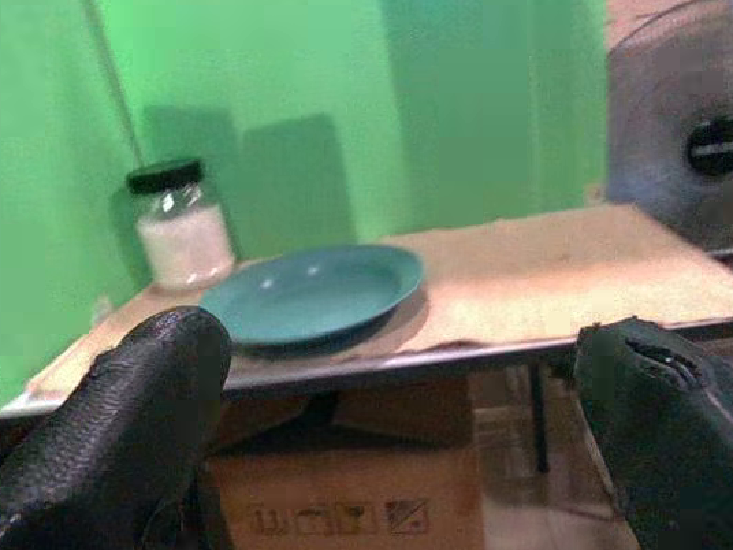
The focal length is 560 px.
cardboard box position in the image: <348, 534>
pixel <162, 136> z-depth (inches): 27
